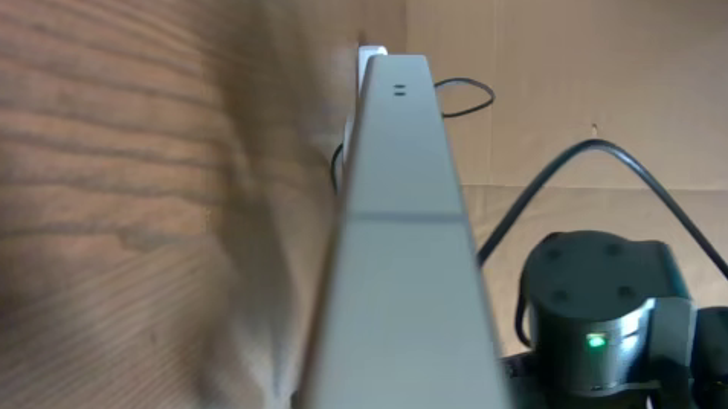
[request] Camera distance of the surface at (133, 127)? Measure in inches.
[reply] 7.8 inches
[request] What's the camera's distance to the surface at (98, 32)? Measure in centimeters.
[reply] 17.9 centimeters
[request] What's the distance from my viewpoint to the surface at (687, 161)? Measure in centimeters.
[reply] 90.6 centimeters
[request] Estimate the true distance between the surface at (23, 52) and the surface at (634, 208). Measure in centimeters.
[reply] 102.2 centimeters
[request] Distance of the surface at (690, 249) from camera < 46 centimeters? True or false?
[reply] False
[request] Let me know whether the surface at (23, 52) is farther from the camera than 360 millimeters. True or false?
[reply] False
